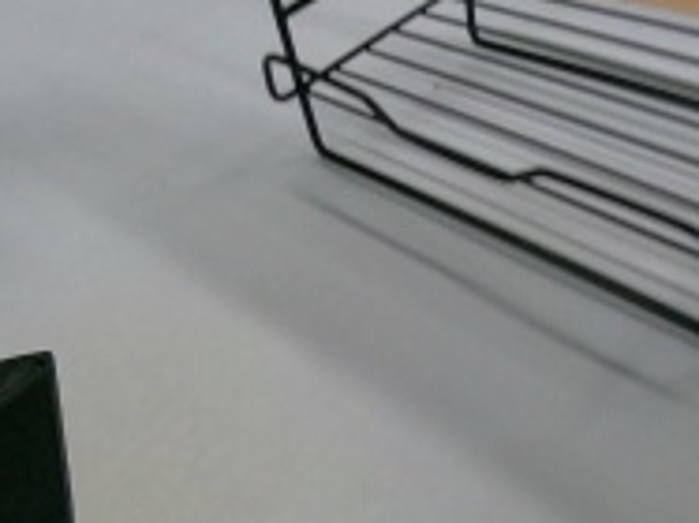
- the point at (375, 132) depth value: 14 inches
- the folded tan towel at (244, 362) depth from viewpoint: Can't see any folded tan towel
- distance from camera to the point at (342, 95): 15 inches
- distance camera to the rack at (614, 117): 13 inches
